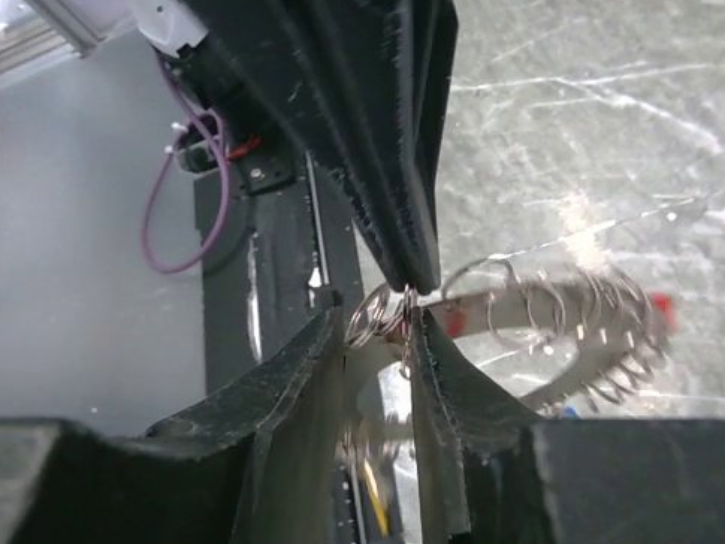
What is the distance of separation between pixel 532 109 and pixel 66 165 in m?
0.557

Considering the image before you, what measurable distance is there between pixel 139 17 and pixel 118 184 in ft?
0.806

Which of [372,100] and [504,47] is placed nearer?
[372,100]

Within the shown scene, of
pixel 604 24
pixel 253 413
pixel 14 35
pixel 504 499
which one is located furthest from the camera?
pixel 14 35

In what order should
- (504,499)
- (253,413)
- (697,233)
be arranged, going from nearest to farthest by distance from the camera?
(504,499), (253,413), (697,233)

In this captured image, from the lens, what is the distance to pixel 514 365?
437mm

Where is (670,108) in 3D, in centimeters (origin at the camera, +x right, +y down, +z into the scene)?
(26.1, -13.9, 47.7)

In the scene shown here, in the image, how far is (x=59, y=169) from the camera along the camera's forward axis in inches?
28.77

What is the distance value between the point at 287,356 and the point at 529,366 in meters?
0.354

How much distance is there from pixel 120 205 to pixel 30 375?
0.197 m

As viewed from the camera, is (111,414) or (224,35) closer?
(224,35)

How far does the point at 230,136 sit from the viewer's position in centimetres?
62.0

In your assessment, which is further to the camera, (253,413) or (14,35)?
(14,35)

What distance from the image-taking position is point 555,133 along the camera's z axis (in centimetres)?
50.6

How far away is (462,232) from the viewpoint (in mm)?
499

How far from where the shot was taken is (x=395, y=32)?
0.110 m

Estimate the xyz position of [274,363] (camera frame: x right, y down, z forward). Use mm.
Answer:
(-16, 16, 107)

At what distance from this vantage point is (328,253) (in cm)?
54.2

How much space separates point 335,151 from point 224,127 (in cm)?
52.0

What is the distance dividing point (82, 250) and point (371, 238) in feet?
1.951

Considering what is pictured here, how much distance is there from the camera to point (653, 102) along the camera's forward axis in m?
0.484

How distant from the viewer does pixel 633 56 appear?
1.678 feet

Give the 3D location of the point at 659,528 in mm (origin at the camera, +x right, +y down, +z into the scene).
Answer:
(15, 13, 30)
